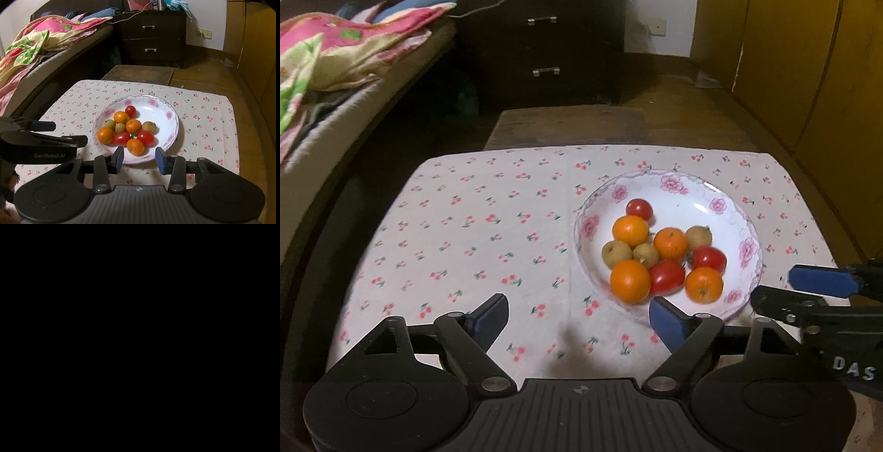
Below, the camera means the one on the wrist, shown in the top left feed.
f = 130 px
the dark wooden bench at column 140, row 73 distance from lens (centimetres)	49.5
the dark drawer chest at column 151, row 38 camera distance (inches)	33.2
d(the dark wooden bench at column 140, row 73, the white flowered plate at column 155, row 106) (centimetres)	24.1
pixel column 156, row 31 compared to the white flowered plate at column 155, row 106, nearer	white flowered plate at column 155, row 106
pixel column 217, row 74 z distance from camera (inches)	36.2
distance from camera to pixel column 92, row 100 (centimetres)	39.7
